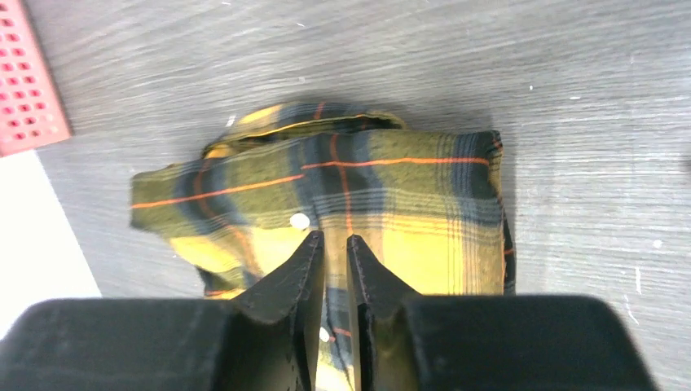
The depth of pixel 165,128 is 0.356m.
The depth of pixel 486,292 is 0.196m.
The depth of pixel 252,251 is 0.290m.
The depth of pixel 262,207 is 0.246m.
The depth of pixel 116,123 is 0.395m.
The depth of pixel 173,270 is 0.455m.
